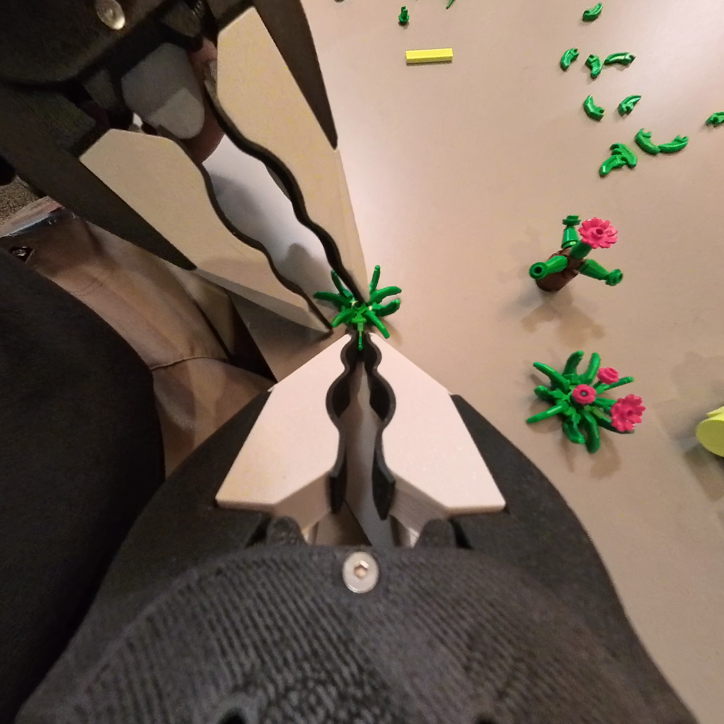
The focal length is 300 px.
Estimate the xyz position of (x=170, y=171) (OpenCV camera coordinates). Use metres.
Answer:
(-0.061, -0.060, 0.096)

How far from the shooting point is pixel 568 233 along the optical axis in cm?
14.7

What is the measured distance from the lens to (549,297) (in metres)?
0.16

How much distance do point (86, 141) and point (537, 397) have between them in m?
0.19

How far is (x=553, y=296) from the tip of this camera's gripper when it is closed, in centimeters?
10.4

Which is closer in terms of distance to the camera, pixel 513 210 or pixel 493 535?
pixel 493 535

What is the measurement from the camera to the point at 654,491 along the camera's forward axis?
0.13m

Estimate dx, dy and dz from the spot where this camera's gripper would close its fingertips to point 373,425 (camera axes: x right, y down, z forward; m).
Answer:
(0.005, 0.045, -0.008)

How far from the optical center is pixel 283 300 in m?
0.13

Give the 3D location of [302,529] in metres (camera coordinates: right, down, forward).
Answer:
(-0.014, 0.040, 0.072)

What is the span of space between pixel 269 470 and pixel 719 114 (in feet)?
1.06

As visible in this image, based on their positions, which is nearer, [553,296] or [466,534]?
[466,534]

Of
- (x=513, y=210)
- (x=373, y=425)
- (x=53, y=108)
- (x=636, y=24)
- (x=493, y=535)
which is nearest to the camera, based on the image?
(x=493, y=535)

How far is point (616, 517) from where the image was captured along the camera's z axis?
5.14 inches

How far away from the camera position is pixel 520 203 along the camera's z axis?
17.8 cm

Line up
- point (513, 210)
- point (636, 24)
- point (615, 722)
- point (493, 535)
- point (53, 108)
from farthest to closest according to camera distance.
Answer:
1. point (636, 24)
2. point (513, 210)
3. point (53, 108)
4. point (493, 535)
5. point (615, 722)

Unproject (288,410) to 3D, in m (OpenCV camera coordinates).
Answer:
(-0.021, 0.014, 0.088)

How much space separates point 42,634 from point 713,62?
44.4cm

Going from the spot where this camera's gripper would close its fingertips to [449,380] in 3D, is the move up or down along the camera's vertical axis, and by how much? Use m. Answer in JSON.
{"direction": "down", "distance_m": 0.024}

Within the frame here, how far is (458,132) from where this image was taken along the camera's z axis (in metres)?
0.19

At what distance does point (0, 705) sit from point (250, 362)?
18.3cm

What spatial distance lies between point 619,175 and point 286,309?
0.696 ft

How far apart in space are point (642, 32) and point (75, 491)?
0.42 metres

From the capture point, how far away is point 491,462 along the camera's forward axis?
0.07 meters

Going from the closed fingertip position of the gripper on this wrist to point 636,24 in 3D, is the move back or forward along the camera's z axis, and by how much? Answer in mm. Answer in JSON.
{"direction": "forward", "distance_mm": 64}

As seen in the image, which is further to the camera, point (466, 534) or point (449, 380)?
point (449, 380)

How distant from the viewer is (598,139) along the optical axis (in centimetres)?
18.9
